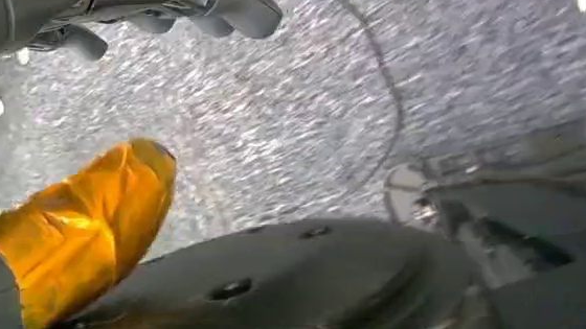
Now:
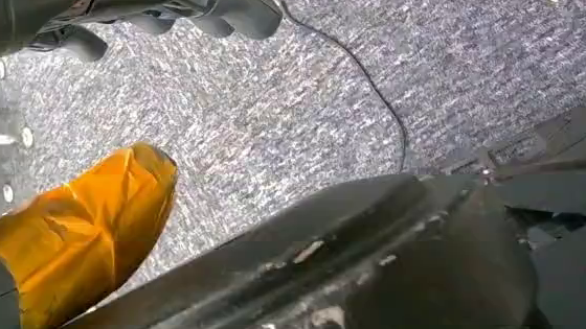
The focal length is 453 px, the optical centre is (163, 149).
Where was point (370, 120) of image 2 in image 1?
[370, 98]
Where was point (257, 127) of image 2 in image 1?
[257, 85]
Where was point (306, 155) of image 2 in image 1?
[300, 120]
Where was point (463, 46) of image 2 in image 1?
[479, 39]
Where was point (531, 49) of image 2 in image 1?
[546, 54]
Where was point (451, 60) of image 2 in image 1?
[464, 51]
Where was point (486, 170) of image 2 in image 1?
[471, 167]
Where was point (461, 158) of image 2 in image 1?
[450, 151]
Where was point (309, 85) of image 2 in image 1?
[317, 51]
